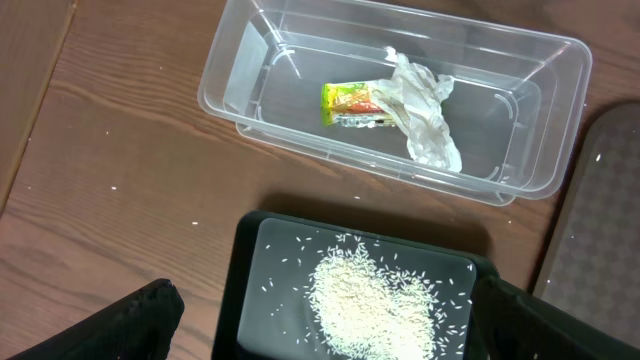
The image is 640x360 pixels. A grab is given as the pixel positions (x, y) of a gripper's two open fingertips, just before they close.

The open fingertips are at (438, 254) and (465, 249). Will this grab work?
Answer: No

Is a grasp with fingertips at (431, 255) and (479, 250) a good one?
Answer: No

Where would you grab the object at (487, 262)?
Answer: [[448, 264], [454, 239]]

